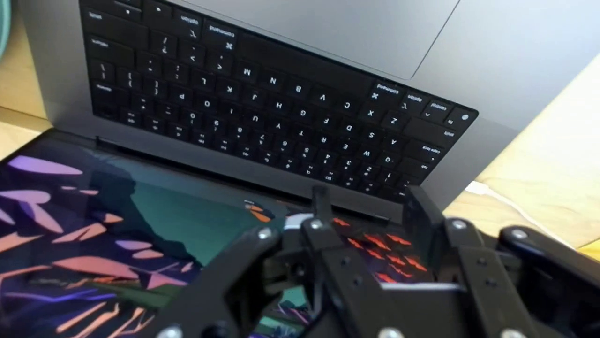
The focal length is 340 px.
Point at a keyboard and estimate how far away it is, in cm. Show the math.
Location: (198, 81)
Opposite edges: (84, 46), (448, 150)
Apparent span = sqrt((448 - 84)**2 + (150 - 46)**2) = 379 px
Real span ~ 27.7 cm
Depth = focal length * real span / apparent span = 340 * 27.7 / 379 = 24.8 cm
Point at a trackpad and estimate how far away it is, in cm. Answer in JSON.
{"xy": [378, 33], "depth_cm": 21.7}
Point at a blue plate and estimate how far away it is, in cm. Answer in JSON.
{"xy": [5, 17], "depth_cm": 21.7}
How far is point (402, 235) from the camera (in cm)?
33.6
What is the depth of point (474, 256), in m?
0.100
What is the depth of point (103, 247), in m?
0.215
